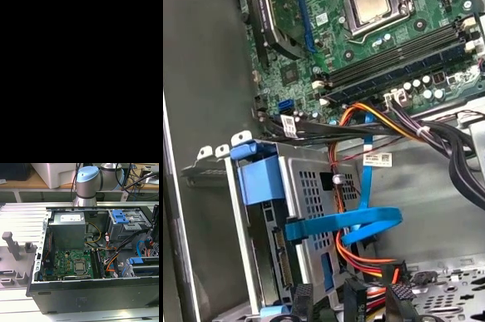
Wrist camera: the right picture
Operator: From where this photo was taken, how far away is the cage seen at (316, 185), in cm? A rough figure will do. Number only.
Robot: 26
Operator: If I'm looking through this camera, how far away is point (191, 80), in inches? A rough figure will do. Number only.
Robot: 12
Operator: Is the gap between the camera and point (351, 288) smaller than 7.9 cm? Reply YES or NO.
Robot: NO
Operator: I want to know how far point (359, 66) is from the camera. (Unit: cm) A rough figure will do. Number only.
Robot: 34
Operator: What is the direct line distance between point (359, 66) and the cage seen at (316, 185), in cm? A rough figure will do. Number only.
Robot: 15
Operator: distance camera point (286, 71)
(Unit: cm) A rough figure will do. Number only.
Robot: 38
